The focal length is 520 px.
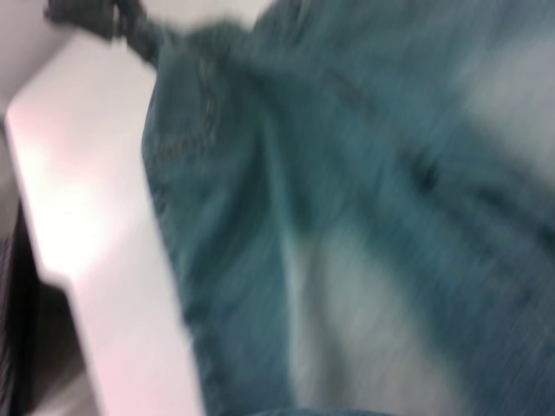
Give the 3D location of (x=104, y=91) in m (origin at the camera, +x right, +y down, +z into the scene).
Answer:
(-0.220, -0.145, 0.652)

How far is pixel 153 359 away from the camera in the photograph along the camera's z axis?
0.390 meters

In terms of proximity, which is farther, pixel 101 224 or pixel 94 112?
pixel 94 112

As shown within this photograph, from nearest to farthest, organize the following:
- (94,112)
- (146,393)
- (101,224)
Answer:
1. (146,393)
2. (101,224)
3. (94,112)

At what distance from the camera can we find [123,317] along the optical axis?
431mm

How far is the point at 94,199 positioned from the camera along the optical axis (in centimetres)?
54.1

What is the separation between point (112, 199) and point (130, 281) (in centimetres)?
11.0

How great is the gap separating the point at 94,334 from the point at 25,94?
1.646 feet

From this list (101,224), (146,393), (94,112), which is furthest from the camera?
(94,112)

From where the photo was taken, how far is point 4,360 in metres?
0.767

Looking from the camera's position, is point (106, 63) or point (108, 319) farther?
point (106, 63)

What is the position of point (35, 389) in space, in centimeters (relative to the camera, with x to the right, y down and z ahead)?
(-36.1, 26.4, 77.4)

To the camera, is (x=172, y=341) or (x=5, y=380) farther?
(x=5, y=380)

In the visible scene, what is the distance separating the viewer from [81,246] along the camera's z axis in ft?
1.677

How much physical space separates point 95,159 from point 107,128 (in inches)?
1.71

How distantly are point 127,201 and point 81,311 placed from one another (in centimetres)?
11.0

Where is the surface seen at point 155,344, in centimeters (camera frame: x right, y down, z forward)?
(-9.6, 10.2, 39.6)

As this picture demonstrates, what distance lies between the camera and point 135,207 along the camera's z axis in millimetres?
495

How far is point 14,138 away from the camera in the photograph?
0.732 metres

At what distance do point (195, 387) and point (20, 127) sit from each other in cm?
54.4

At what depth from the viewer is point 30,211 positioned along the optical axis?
60.0 cm

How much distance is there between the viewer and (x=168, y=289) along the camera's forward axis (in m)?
0.417

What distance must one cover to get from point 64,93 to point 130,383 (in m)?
0.470
